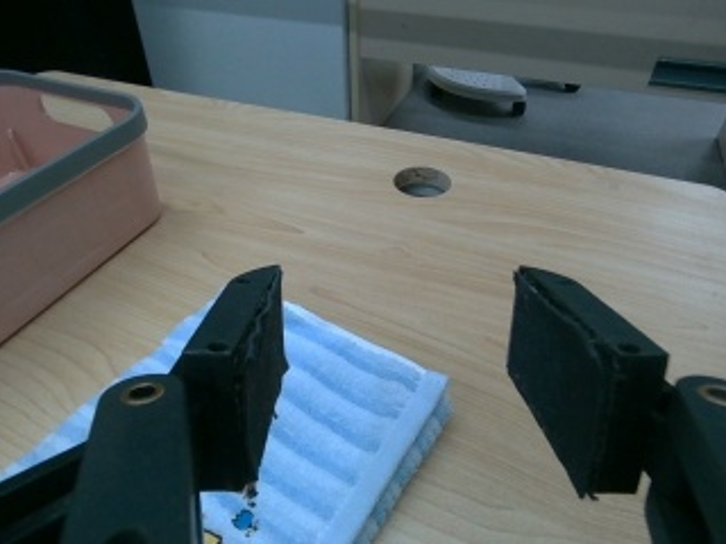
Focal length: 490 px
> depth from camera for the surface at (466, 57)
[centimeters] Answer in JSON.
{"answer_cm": 133.7}
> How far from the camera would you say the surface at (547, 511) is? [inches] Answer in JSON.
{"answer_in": 8.6}
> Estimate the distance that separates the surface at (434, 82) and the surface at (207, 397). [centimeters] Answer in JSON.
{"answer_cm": 200.9}
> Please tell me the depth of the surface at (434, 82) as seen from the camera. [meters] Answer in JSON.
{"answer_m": 1.909}
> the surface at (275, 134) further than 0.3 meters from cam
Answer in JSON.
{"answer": true}
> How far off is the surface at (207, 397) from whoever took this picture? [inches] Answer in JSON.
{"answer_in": 2.8}
